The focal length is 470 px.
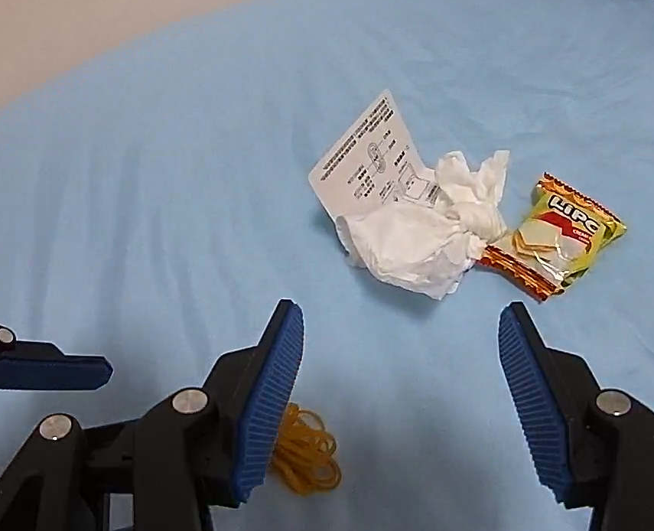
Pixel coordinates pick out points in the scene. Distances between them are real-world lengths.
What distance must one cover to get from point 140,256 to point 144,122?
0.171m

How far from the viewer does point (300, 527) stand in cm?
20.3

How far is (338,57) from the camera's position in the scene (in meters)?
0.433

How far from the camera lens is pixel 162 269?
0.308 meters

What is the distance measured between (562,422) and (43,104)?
62.9cm

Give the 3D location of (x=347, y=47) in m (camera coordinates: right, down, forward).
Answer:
(0.017, -0.219, 0.442)

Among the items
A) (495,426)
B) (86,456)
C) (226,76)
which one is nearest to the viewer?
(86,456)

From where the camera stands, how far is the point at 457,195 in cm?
27.0

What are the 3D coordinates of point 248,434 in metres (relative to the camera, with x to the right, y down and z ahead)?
(-0.015, 0.031, 0.082)

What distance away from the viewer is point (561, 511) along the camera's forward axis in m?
0.181

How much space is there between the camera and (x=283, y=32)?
488 mm

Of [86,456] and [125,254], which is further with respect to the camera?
[125,254]

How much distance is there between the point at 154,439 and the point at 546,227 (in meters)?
0.234

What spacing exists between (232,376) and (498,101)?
1.135 feet

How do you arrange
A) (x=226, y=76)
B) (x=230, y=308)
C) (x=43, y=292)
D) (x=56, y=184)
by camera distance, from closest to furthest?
(x=230, y=308), (x=43, y=292), (x=56, y=184), (x=226, y=76)

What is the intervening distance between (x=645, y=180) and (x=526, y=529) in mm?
253

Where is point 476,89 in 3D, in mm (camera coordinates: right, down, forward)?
(127, -151, 371)

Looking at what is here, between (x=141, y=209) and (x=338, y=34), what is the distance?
11.12 inches

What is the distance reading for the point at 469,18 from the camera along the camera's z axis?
0.451 metres

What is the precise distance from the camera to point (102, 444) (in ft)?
0.259

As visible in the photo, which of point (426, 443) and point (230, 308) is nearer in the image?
point (426, 443)

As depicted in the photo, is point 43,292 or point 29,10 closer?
point 43,292

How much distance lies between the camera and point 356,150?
0.274 meters
